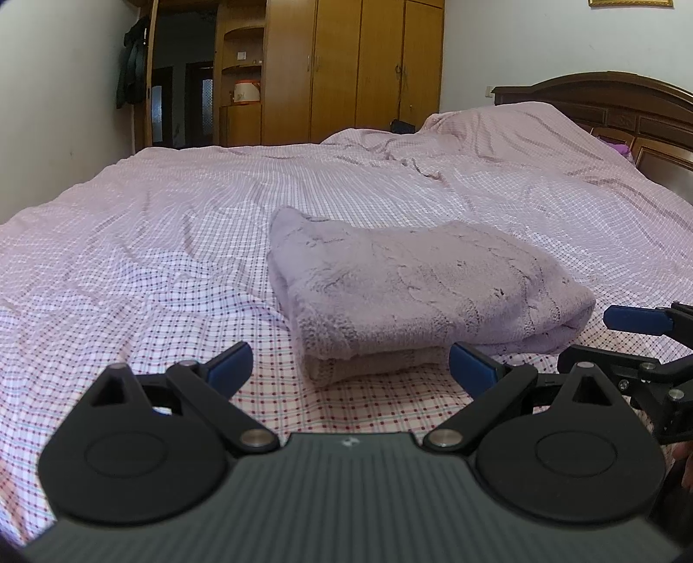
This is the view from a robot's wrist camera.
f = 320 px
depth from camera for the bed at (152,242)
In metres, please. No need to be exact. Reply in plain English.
From the lens, the bed at (152,242) is about 0.4 meters away.
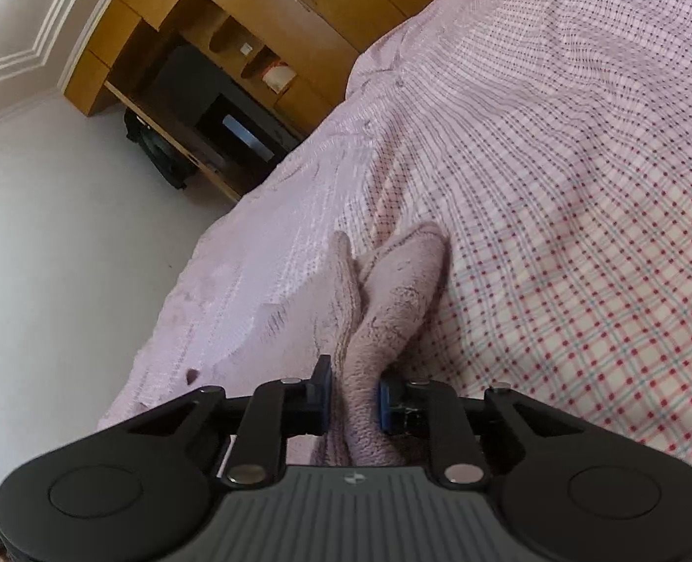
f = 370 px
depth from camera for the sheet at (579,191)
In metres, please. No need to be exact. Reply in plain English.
From the lens, the sheet at (579,191) is about 0.1 meters away.
